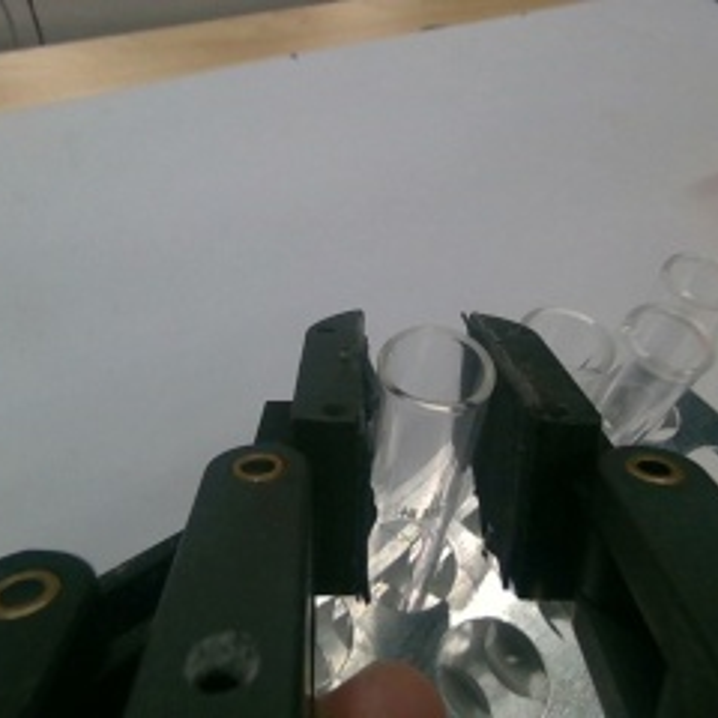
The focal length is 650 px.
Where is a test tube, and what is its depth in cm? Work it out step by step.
Position in the image: (435, 369)
Edges: (424, 600), (439, 326)
Size in pixels = √((439 - 424)² + (600 - 326)²) = 274 px
Actual size ≈ 4.1 cm
Distance = focal length × actual size / size in pixels = 650 × 4.1 / 274 = 9.7 cm
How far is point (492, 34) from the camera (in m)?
0.454
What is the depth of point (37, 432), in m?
0.209
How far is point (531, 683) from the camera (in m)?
0.089
